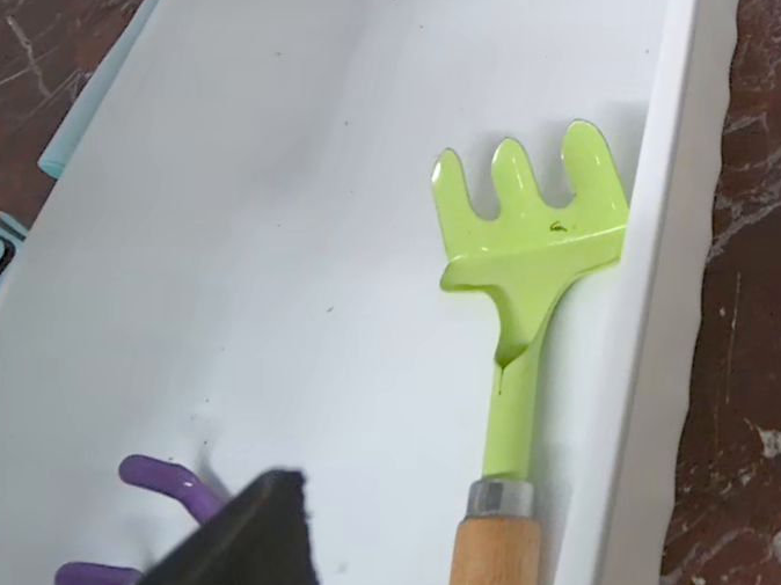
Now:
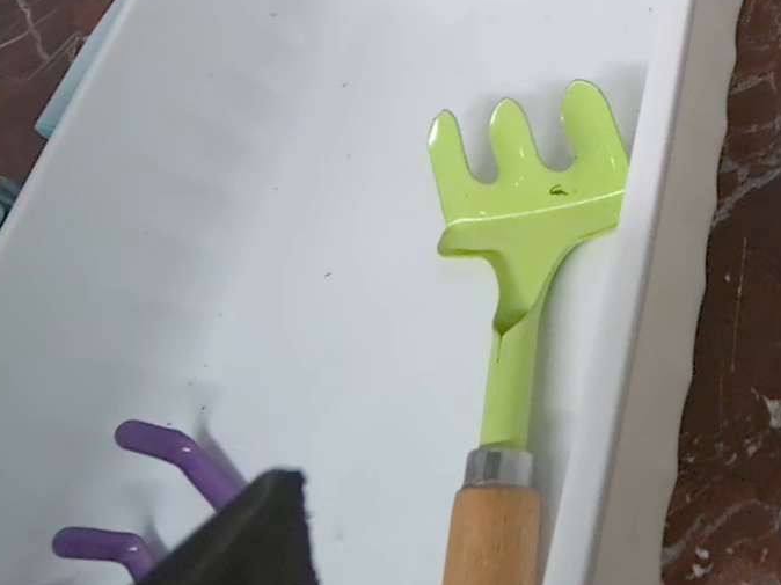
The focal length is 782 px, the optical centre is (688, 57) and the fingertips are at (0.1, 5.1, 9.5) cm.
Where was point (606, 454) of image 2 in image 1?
[608, 484]
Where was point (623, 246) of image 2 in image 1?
[624, 281]
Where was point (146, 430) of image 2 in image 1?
[150, 465]
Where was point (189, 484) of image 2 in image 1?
[190, 518]
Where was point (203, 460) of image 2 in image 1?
[205, 494]
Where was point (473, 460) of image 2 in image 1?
[475, 491]
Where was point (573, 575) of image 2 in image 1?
out of view
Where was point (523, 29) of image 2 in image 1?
[523, 70]
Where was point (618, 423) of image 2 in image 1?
[619, 454]
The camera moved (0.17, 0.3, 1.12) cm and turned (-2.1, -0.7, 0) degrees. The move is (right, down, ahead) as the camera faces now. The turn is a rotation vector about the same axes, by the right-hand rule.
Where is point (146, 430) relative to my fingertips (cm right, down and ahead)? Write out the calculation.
Match in image 1: (150, 465)
Lens distortion: small
With the camera's turn undone = (150, 465) rotated by (2.1, 0.7, 0) degrees = (173, 426)
Parallax in x = 173 - 146 = 27 px
Pixels from centre = 173 - 688 = -515 px
Depth = (focal length × move right - pixels from centre × move ahead) / parallax = (782 × 0.17 - (-515) × 1.12) / 27 = (132.94 - (-576.8)) / 27 = 709.74 / 27 = 26.3 cm
Right of the camera ≈ -18.2 cm
Down from the camera ≈ 11.7 cm
Offset = (right, down, depth) - fingertips = (-18.2, 11.7, 26.3) - (0.1, 5.1, 9.5) = (-18.3, 6.6, 16.8) cm
Between the fingers? no
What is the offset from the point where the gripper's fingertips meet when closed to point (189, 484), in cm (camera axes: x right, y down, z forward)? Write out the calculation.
Match in image 1: (190, 518)
Lens distortion: small
With the camera's turn undone = (190, 518) rotated by (2.1, 0.7, 0) degrees = (213, 477)
Parallax in x = 213 - 189 = 24 px
Pixels from centre = 213 - 688 = -475 px
Depth = (focal length × move right - pixels from centre × move ahead) / parallax = (782 × 0.17 - (-475) × 1.12) / 24 = (132.94 - (-532)) / 24 = 664.94 / 24 = 27.7 cm
Right of the camera ≈ -17.7 cm
Down from the camera ≈ 14.1 cm
Offset = (right, down, depth) - fingertips = (-17.7, 14.1, 27.7) - (0.1, 5.1, 9.5) = (-17.8, 9.0, 18.2) cm
Between the fingers? no
